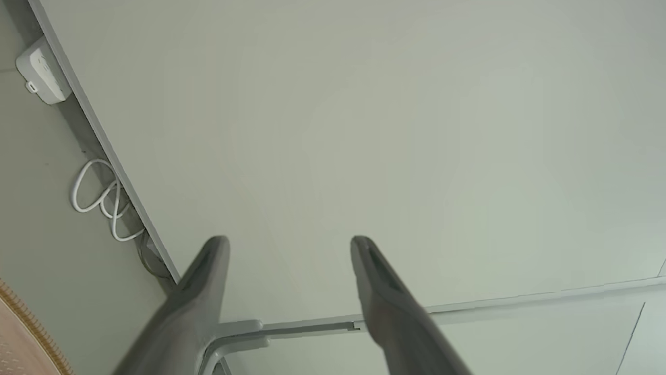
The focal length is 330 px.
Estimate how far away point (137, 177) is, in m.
0.70
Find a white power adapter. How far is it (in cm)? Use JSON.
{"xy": [36, 63], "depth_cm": 57.1}
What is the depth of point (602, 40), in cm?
52.0
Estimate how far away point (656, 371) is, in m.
0.92
